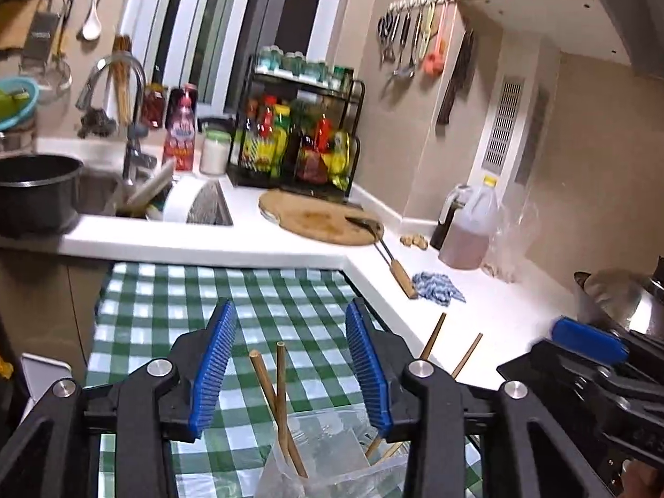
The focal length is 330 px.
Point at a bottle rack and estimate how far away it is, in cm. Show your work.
Location: (351, 100)
Endpoints: (235, 119), (357, 137)
Span in the image = sqrt((357 - 235)**2 + (137 - 119)**2) = 123 px
Actual span ~ 41.8 cm
Depth = focal length * actual span / span in the image = 330 * 41.8 / 123 = 112.1 cm
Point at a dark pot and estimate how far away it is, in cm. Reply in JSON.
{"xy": [28, 191], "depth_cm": 40.2}
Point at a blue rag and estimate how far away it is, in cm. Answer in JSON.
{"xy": [435, 286], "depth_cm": 59.9}
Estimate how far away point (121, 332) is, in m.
0.42
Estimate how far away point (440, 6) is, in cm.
70.6
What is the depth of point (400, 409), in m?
0.07
